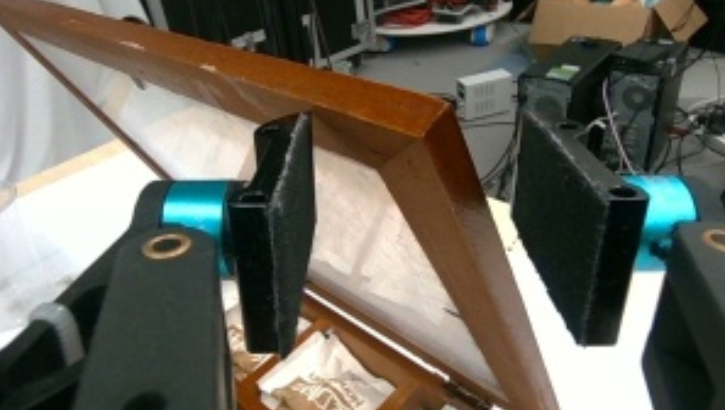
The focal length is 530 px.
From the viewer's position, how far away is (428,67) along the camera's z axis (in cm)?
264.5

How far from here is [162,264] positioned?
0.223ft

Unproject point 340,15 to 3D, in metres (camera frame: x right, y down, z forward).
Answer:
(-0.109, -0.947, 2.620)

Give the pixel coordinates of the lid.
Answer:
(369,123)

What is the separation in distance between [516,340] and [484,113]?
197.9 centimetres

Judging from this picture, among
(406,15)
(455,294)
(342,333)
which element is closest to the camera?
(455,294)

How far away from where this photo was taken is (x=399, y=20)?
2.87 m

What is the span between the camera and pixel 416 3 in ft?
9.54

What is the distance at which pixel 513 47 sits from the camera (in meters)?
2.72

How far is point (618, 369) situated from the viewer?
0.31 metres

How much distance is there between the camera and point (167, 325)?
0.06 meters

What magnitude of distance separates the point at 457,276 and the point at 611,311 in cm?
5.6

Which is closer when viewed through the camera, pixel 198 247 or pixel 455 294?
pixel 198 247

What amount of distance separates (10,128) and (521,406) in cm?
183.5

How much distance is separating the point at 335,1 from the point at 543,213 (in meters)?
2.67

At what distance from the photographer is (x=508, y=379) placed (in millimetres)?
190

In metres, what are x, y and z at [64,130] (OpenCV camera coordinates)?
(-0.970, -0.243, 1.732)

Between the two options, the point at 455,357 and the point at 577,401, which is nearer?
the point at 455,357
